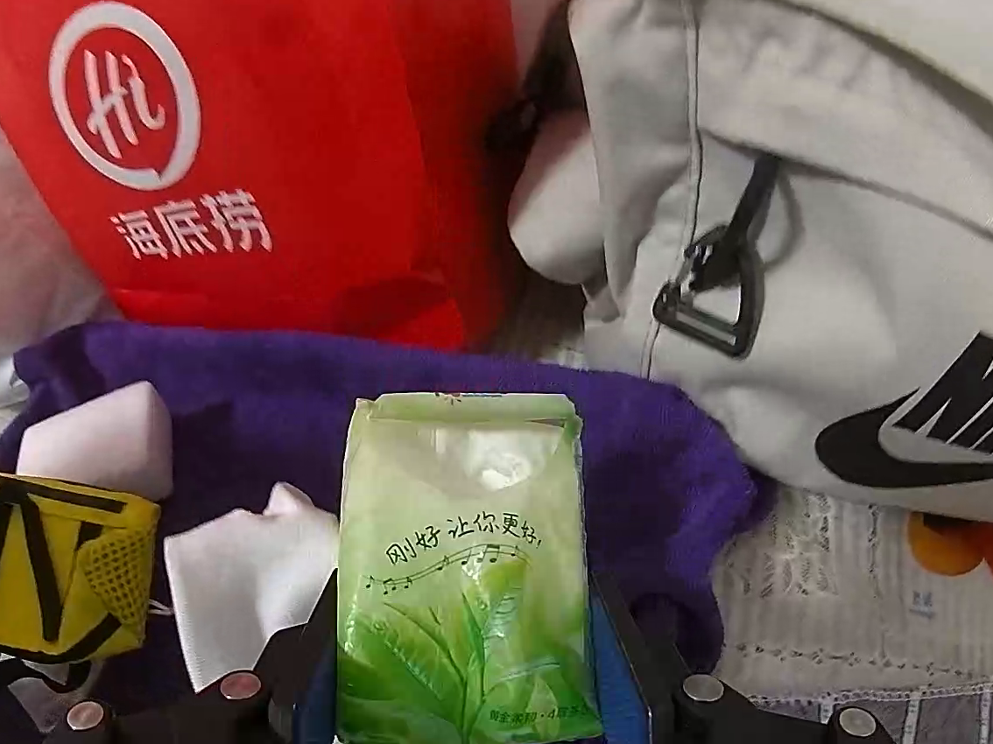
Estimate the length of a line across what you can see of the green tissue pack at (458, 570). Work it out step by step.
Real span ≈ 4.8 cm
Endpoints: (338, 573), (585, 568)
Span in the image = √((585 − 338)² + (573 − 568)²) = 247 px
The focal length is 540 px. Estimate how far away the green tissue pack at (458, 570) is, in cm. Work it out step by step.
Depth = focal length × real span / span in the image = 540 × 4.8 / 247 = 10.5 cm
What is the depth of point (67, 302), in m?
0.26
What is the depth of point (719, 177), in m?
0.13
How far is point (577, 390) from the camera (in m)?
0.18
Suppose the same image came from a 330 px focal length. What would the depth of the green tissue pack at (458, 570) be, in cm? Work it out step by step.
Depth = focal length × real span / span in the image = 330 × 4.8 / 247 = 6.4 cm
